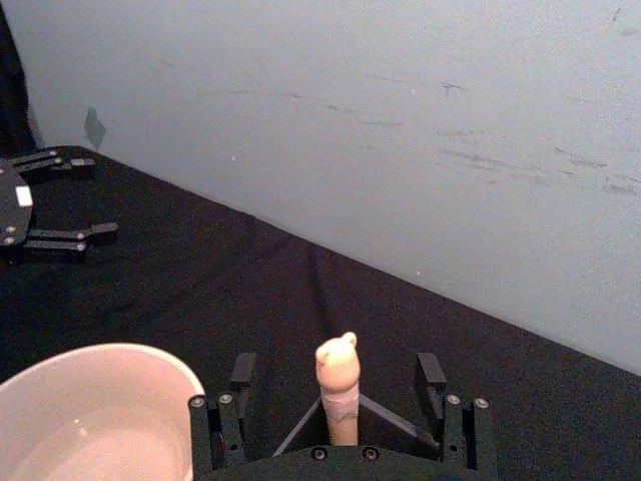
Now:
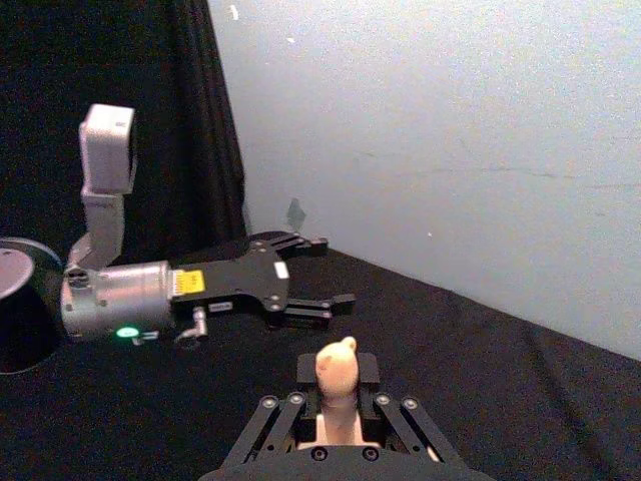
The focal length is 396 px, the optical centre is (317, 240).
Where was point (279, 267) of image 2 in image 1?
[22, 192]
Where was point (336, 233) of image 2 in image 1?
[139, 151]
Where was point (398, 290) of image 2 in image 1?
[201, 215]
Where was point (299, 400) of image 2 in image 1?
on the gripper
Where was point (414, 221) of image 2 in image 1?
[218, 145]
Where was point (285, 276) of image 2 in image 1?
[29, 203]
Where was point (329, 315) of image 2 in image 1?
[83, 247]
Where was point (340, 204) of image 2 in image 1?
[142, 120]
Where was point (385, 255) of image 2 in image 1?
[192, 178]
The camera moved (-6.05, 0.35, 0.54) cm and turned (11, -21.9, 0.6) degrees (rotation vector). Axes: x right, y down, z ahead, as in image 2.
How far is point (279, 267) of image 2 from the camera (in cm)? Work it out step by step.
Match in image 1: (22, 192)
Lens distortion: small
Without the rotation = (22, 192) rotated by (-11, 21.9, -0.6) degrees = (213, 273)
Parallax in x = 213 - 279 = -66 px
Pixels from centre = 213 - 317 = -104 px
Depth = (focal length * move right - pixels from centre * move ahead) / parallax = (396 * (-6.05) - (-104) * 0.54) / (-66) = (-2395.8 - (-56.16)) / (-66) = -2339.64 / (-66) = 35.4 cm
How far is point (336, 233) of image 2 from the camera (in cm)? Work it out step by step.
Match in image 1: (139, 151)
Lens distortion: small
Without the rotation = (139, 151) rotated by (-11, 21.9, -0.6) degrees = (303, 234)
Parallax in x = 303 - 336 = -33 px
Pixels from centre = 303 - 317 = -14 px
Depth = (focal length * move right - pixels from centre * move ahead) / parallax = (396 * (-6.05) - (-14) * 0.54) / (-33) = (-2395.8 - (-7.56)) / (-33) = -2388.24 / (-33) = 72.4 cm
